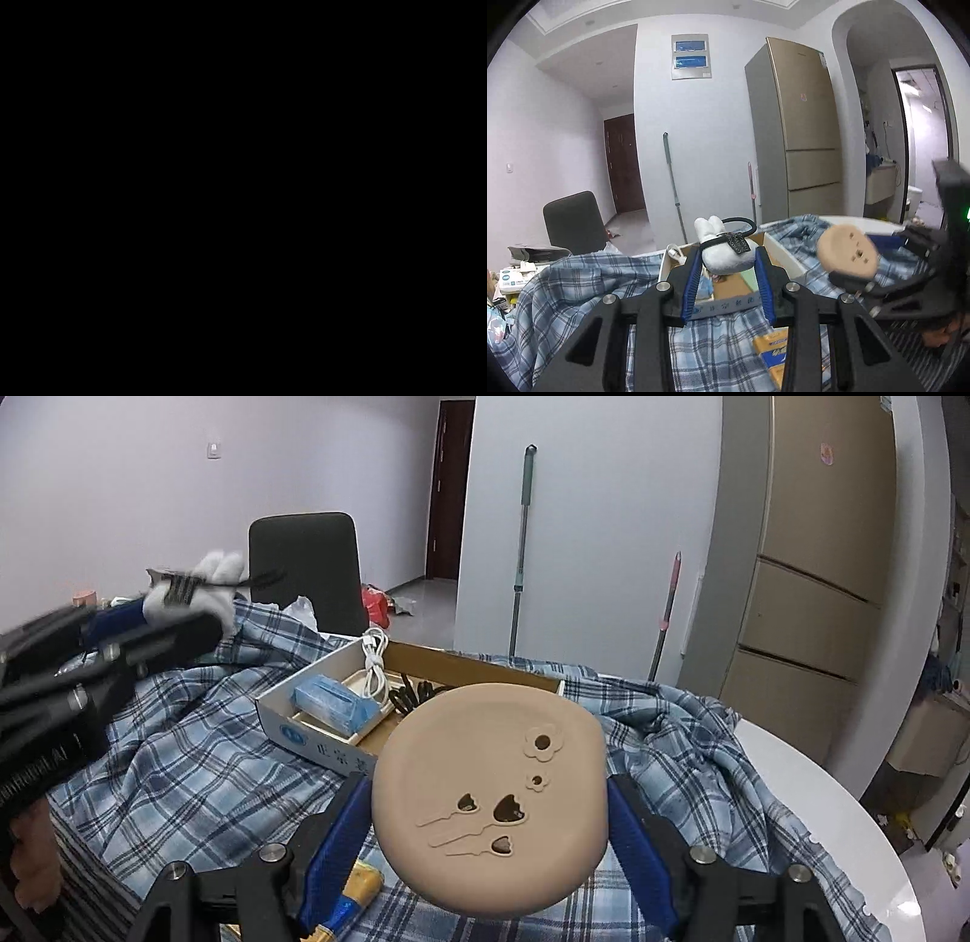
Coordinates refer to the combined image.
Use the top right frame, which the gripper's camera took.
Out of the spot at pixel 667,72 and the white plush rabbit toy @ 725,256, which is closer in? The white plush rabbit toy @ 725,256 is in front.
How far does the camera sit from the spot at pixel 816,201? Somewhere near 119.6cm.
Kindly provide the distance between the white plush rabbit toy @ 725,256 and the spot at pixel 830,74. Roughly 192.5cm in a straight line.
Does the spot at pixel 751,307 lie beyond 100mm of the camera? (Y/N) Y.
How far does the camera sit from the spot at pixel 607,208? 315.6cm from the camera.
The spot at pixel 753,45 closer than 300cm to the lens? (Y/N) Y.
